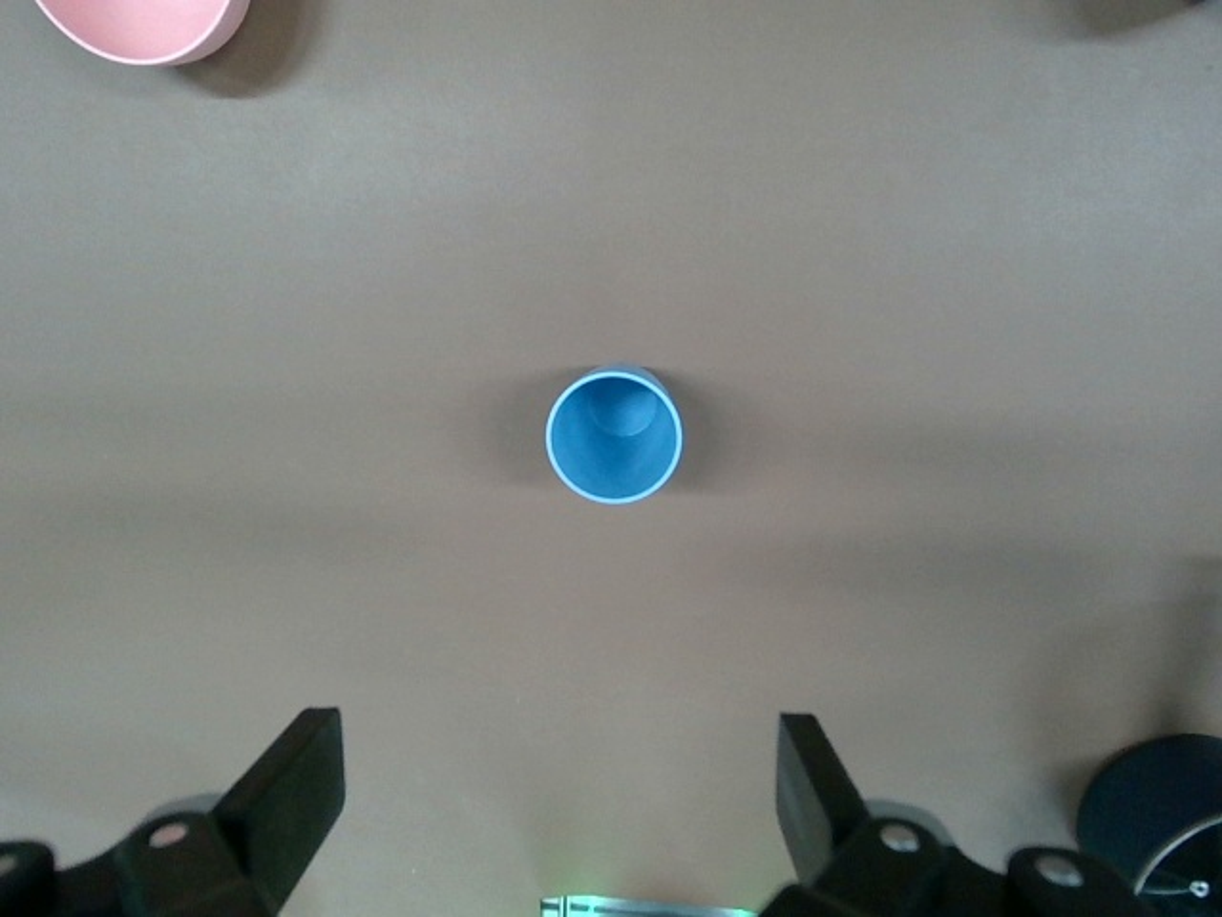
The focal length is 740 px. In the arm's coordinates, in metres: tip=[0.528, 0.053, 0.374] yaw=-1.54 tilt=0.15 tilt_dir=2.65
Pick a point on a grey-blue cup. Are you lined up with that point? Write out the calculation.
Grey-blue cup: pixel (613, 425)
Going straight down, the gripper lands at: (634, 417)
Error right in the image ≈ -0.015 m
Error up in the image ≈ -0.006 m
Image right, in the arm's axes = (cos(yaw), sin(yaw)) = (cos(-1.54), sin(-1.54)) = (0.031, -1.000)
Image up, in the arm's axes = (-sin(yaw), cos(yaw)) = (1.000, 0.031)
Move = error right × image right + error up × image up = -0.015 × (0.031, -1.000) + (-0.006) × (1.000, 0.031) = (-0.006, 0.015) m
Target = tip + move = (0.528, 0.053) + (-0.006, 0.015) = (0.522, 0.068) m
Length of the move = √((-0.006)² + 0.015²) = 0.016 m
Lined up (within 0.02 m)? 0.016 < 0.02, so yes
